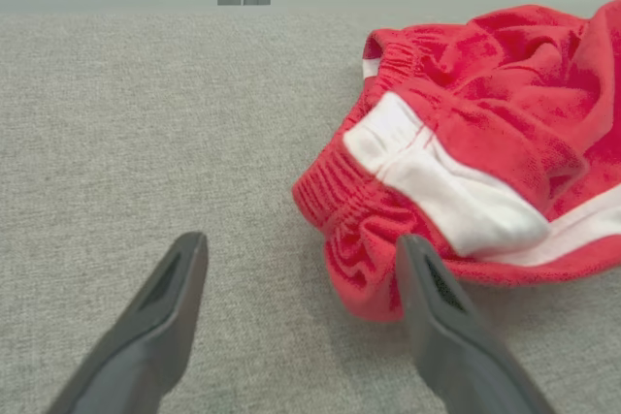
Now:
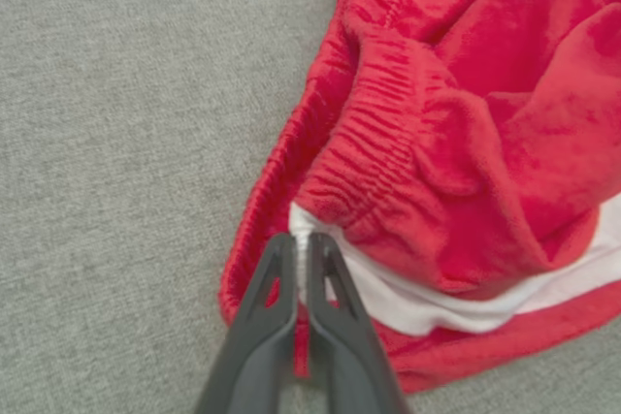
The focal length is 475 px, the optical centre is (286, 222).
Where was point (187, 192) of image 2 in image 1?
[233, 220]
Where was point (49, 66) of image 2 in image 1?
[145, 133]
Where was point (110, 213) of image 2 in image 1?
[175, 229]
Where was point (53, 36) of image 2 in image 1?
[150, 115]
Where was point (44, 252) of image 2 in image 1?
[126, 249]
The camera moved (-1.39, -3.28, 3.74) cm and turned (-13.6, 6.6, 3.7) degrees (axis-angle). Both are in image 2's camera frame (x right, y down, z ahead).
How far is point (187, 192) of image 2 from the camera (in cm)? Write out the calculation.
Match in image 1: (233, 220)
Lens distortion: small
Without the rotation = (233, 220) rotated by (13.6, -6.6, -3.7) degrees = (170, 109)
Parallax in y = 109 - 192 = -83 px
Pixels from centre = 109 - 222 = -113 px
Depth = (focal length · move down - pixels from centre · move ahead) / parallax = (475 · (-3.28) - (-113) · 3.74) / (-83) = (-1558 - (-422.62)) / (-83) = -1135.38 / (-83) = 13.7 cm
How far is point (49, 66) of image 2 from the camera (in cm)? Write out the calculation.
Match in image 1: (145, 133)
Lens distortion: small
Without the rotation = (145, 133) rotated by (13.6, -6.6, -3.7) degrees = (59, 14)
Parallax in y = 14 - 66 = -52 px
Pixels from centre = 14 - 222 = -208 px
Depth = (focal length · move down - pixels from centre · move ahead) / parallax = (475 · (-3.28) - (-208) · 3.74) / (-52) = (-1558 - (-777.92)) / (-52) = -780.08 / (-52) = 15.0 cm
